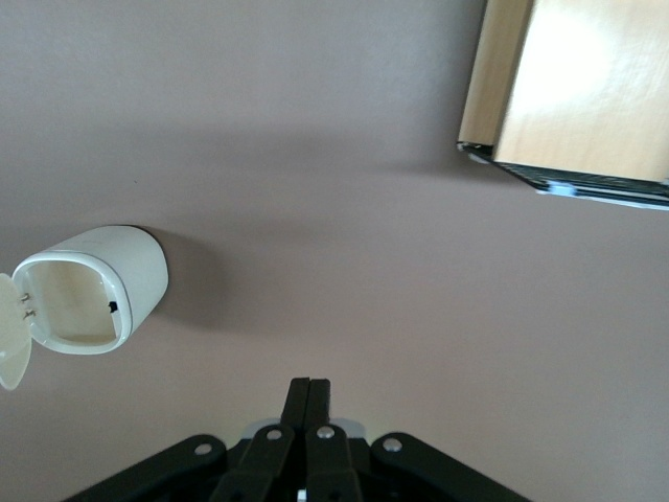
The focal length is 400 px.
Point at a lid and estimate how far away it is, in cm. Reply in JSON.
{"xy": [15, 324], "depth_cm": 44.5}
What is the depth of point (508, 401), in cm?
65.3
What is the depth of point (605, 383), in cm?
63.1
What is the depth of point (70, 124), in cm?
52.6
